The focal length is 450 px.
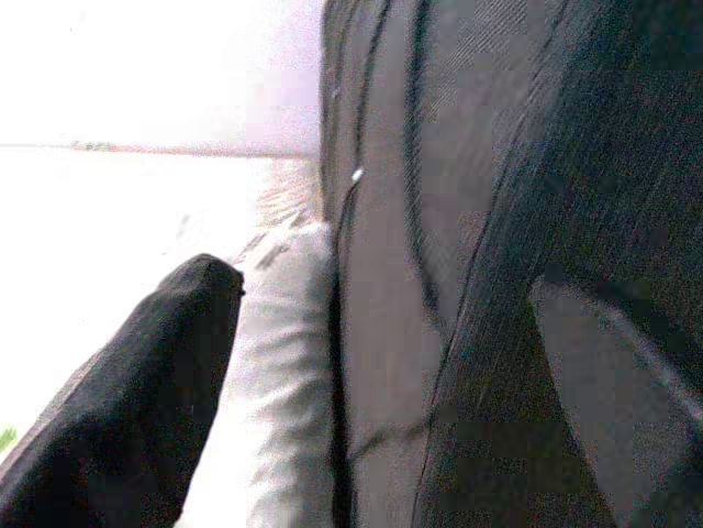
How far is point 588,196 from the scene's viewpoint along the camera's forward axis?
99 mm

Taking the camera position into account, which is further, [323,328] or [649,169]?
[323,328]

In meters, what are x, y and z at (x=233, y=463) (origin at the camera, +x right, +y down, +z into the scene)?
(-0.092, 0.153, 0.344)

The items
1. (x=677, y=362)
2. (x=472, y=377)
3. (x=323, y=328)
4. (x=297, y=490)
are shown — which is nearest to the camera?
(x=677, y=362)

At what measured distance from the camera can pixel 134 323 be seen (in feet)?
0.225

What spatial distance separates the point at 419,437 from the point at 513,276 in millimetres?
85

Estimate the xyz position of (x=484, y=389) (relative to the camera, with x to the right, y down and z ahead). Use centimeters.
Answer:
(3.9, 3.7, 13.2)

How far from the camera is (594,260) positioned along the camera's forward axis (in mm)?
103

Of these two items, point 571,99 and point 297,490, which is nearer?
point 571,99

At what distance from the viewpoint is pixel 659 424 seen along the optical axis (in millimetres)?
64

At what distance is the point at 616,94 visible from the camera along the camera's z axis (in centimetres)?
9.1

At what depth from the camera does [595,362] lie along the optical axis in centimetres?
8.0

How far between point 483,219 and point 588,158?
0.030 metres

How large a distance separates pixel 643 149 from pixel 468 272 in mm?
51

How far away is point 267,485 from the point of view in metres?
0.331

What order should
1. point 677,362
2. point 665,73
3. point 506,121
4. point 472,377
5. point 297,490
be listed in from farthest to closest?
point 297,490
point 472,377
point 506,121
point 665,73
point 677,362

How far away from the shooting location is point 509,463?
141 mm

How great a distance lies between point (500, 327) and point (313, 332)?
0.412 m

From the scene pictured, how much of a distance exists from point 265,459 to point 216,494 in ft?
0.138

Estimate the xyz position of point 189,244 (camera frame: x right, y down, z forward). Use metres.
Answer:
(-0.351, -0.038, 0.965)

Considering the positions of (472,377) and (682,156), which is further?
(472,377)

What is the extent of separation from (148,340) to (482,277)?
0.086m

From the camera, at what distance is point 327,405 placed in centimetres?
43.6
